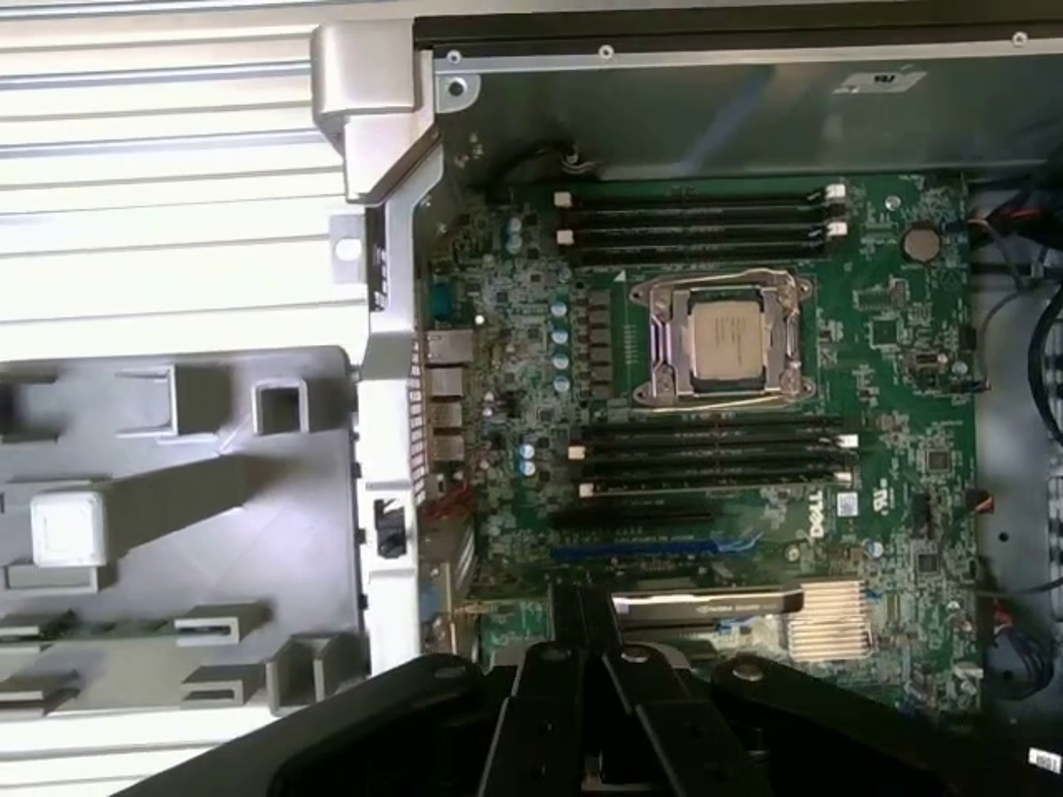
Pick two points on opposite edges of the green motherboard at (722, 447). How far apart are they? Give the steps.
Physical size ≈ 29.9 cm
Edge pixels: (438, 451), (974, 444)
Apparent size = √((974 - 438)² + (451 - 444)²) = 536 px
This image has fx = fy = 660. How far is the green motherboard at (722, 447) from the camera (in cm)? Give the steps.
Depth = focal length · physical size / apparent size = 660 · 29.9 / 536 = 36.8 cm
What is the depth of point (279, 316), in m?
0.386
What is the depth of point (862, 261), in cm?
36.3
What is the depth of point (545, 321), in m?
0.365
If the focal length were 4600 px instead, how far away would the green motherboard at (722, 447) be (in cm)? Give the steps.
Depth = focal length · physical size / apparent size = 4600 · 29.9 / 536 = 256.6 cm
